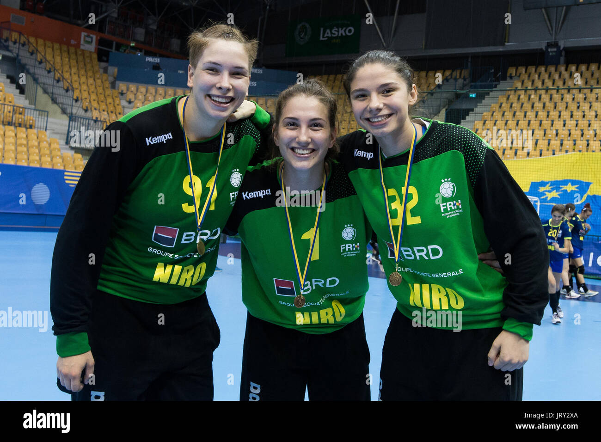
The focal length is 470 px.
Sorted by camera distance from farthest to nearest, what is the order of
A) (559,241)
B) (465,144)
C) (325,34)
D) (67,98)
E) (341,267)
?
1. (325,34)
2. (67,98)
3. (559,241)
4. (341,267)
5. (465,144)

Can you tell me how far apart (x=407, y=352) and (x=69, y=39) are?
72.3ft

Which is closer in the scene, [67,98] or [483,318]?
[483,318]

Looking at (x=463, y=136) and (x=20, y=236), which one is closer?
(x=463, y=136)

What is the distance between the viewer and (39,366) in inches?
150

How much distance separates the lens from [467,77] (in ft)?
60.5

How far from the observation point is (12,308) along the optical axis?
17.5 feet

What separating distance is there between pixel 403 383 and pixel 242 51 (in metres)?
1.56

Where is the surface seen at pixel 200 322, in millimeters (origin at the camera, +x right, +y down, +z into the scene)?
(-461, 470, 2193)

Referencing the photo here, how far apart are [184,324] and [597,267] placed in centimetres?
1100

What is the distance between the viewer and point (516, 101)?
623 inches

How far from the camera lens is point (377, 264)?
1170 centimetres

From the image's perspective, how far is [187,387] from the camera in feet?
6.86

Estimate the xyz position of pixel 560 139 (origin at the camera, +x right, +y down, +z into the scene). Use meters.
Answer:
(7.77, -2.44, 14.18)

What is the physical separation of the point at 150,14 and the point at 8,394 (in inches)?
944

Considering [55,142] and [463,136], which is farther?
[55,142]

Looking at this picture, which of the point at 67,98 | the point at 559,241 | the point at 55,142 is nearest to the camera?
the point at 559,241

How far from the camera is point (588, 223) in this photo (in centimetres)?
1087

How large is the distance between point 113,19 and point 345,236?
2379 cm

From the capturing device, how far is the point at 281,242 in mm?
2230

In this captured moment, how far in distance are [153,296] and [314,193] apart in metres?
0.87

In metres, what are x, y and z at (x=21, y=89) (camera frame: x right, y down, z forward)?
(-9.88, -4.66, 16.75)

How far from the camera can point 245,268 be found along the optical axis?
235cm
